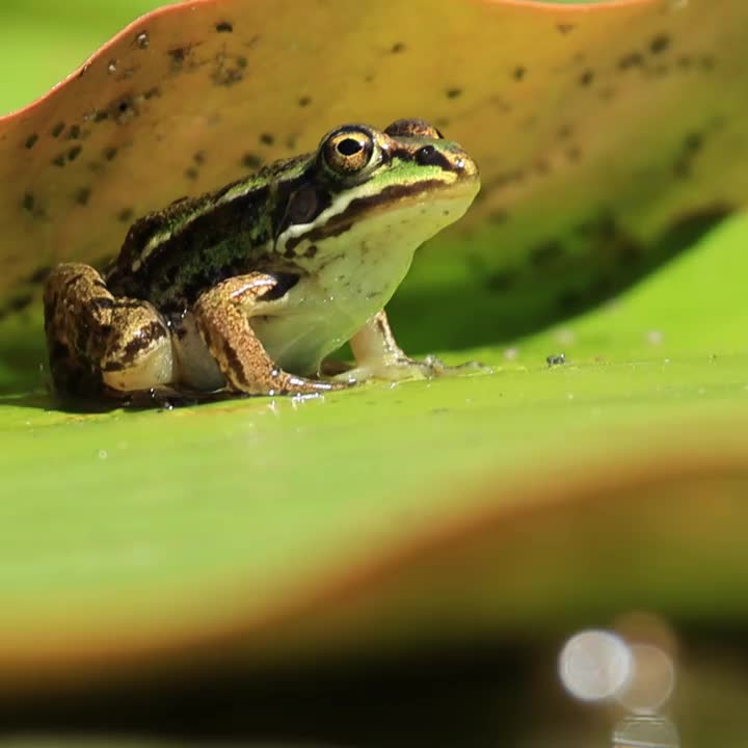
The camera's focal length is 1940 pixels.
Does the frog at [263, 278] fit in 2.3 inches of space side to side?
yep

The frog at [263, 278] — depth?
about 8.4 inches

